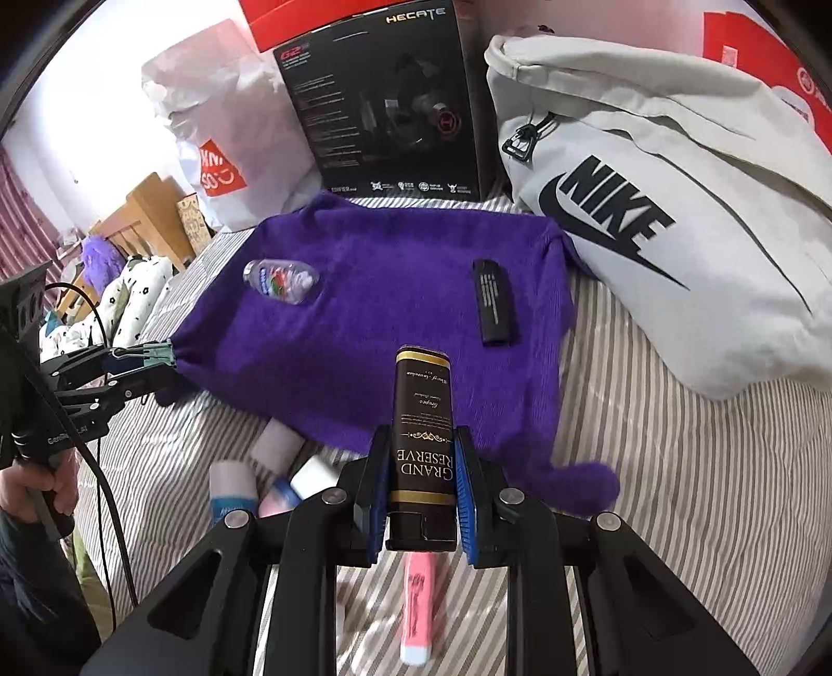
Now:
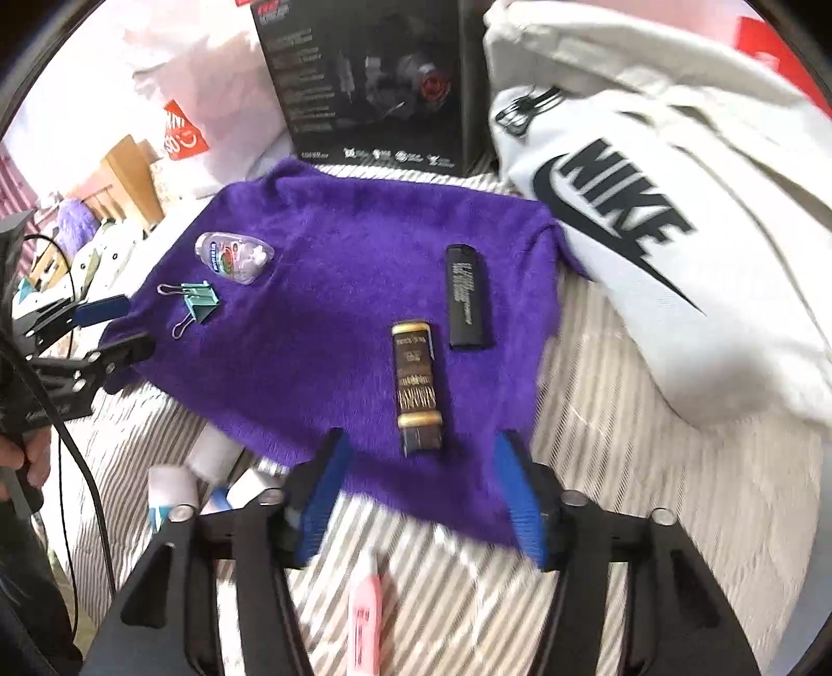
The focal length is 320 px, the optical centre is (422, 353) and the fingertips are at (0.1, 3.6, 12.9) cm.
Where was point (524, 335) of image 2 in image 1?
[544, 330]
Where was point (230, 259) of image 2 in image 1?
[280, 282]
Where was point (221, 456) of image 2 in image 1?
[283, 449]
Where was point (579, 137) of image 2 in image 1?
[574, 156]
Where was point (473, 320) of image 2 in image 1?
[501, 321]
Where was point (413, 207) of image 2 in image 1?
[440, 229]
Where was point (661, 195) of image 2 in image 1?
[646, 197]
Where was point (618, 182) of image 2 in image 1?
[610, 192]
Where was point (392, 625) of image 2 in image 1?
[444, 594]
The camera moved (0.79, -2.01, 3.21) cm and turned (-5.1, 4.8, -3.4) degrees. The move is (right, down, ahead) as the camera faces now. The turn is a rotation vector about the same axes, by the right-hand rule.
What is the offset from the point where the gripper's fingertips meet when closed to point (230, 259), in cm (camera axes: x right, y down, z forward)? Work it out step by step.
Match in image 1: (280, 282)
Lens distortion: too large to triangulate
Depth ~ 21.3 cm
Right of the camera ~ -15.3 cm
Down from the camera ~ -7.4 cm
Offset = (right, down, depth) - fingertips = (-15.3, -7.4, 21.3) - (0.1, 3.6, 12.9) = (-15.4, -11.0, 8.4) cm
Would the fingertips close on that exact spot? no
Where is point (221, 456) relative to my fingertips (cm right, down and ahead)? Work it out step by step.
Match in image 1: (283, 449)
Lens distortion: too large to triangulate
Depth ~ 15.1 cm
Right of the camera ~ -11.6 cm
Down from the camera ~ 6.0 cm
Offset = (right, down, depth) - fingertips = (-11.6, 6.0, 15.1) - (0.1, 3.6, 12.9) = (-11.7, 2.4, 2.2) cm
Would the fingertips close on that exact spot? no
